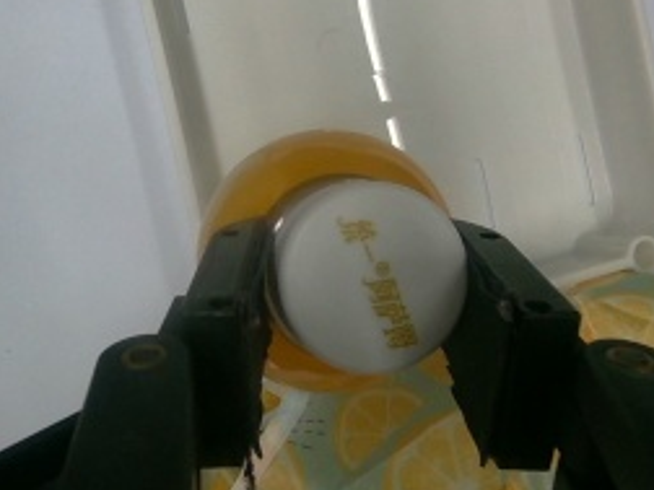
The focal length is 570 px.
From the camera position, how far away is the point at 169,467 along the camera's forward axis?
53mm

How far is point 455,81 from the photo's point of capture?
0.265 meters

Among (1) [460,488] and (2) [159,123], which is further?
(2) [159,123]

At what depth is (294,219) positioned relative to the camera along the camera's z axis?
0.094 m

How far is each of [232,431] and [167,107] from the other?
16.2 centimetres

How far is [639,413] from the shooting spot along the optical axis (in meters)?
0.063

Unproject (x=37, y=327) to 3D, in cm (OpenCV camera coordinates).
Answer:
(-12.2, 3.5, 23.1)

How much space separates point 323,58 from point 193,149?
7.1cm

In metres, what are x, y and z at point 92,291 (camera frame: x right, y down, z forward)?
(-0.100, 0.020, 0.235)

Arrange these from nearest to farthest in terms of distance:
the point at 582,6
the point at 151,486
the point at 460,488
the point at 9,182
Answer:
the point at 151,486
the point at 460,488
the point at 9,182
the point at 582,6

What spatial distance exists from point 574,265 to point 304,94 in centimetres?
14.2

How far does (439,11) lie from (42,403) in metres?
0.247

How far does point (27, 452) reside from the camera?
64 mm

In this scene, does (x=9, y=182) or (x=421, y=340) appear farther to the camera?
(x=9, y=182)

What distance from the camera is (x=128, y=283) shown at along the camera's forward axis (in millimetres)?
238

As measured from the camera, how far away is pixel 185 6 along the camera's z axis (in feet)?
0.779

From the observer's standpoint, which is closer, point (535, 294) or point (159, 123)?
point (535, 294)

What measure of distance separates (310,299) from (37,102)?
7.56 inches

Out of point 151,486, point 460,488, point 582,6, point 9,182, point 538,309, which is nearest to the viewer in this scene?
point 151,486

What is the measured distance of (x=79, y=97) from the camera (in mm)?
231

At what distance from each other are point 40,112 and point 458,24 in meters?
0.190

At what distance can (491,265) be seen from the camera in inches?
3.58

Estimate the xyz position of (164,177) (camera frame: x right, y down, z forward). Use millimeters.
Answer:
(-70, -29, 240)
